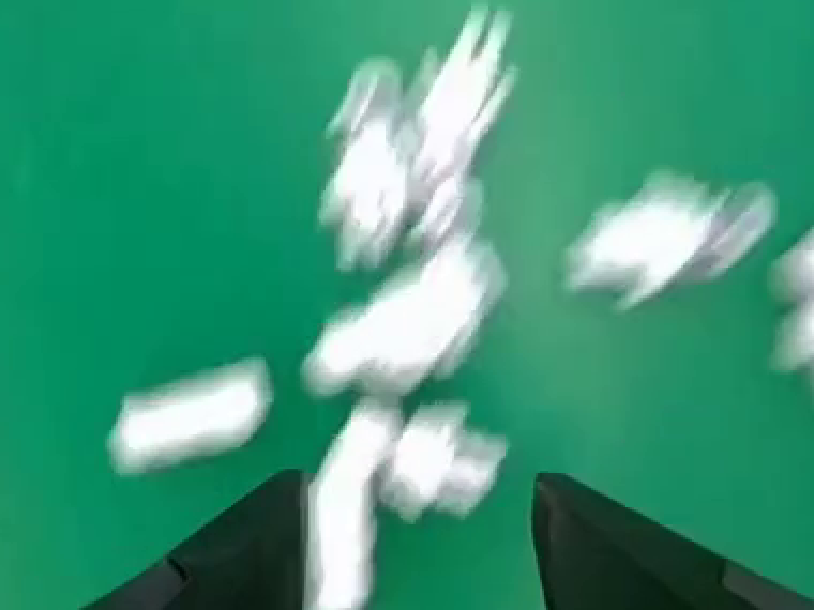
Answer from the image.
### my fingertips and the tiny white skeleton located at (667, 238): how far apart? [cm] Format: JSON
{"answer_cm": 10.9}

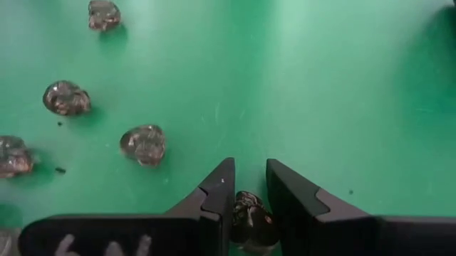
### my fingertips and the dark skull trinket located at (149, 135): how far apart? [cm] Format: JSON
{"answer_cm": 5.1}

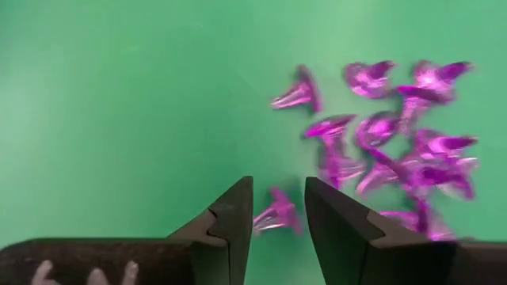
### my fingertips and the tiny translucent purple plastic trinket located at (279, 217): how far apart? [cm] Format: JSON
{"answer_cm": 1.8}

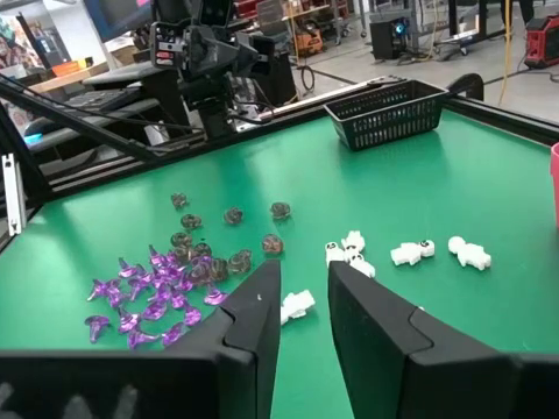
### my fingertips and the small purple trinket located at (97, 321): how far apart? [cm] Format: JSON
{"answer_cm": 31.6}

